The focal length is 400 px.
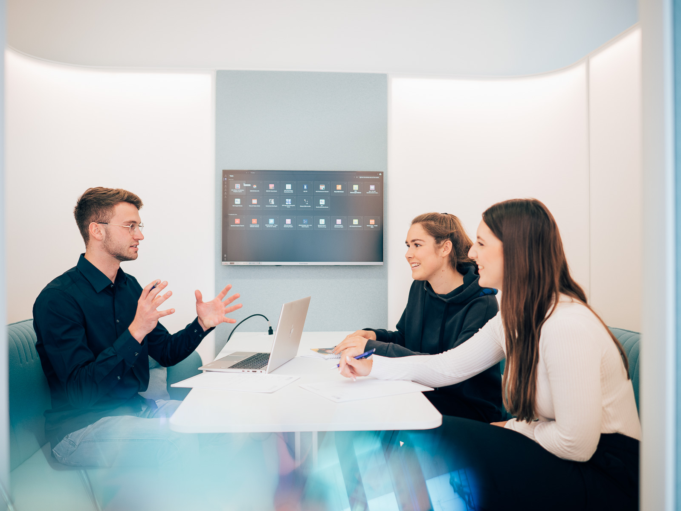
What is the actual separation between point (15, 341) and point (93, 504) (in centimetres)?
75

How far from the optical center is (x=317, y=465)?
1681mm

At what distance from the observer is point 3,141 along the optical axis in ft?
2.29

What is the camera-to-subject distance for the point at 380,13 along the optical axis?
288cm

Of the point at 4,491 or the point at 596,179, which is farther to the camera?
the point at 596,179

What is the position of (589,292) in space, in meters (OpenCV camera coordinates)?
(1.73, 0.26, 2.75)

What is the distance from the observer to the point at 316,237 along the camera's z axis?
280 centimetres

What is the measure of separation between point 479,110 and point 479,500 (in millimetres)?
2576

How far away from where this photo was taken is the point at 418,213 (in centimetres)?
287

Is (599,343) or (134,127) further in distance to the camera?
(134,127)

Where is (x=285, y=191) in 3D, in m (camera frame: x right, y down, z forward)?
(-0.38, -0.44, 2.76)

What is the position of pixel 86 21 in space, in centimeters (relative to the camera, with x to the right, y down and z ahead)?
(-176, -162, 280)

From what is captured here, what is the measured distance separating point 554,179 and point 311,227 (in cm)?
178

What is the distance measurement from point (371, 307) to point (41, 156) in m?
2.42

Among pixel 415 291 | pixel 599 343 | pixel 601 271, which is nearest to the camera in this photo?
pixel 599 343

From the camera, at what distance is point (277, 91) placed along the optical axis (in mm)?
2827

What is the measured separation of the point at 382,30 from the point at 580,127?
1563 mm

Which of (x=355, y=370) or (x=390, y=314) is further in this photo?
(x=390, y=314)

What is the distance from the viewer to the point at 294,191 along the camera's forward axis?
9.08 feet

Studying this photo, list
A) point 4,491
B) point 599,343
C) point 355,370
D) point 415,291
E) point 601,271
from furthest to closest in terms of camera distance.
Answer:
point 601,271
point 415,291
point 355,370
point 599,343
point 4,491

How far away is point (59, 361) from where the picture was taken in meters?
1.45

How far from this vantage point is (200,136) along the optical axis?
9.22ft

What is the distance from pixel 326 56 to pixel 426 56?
735 mm
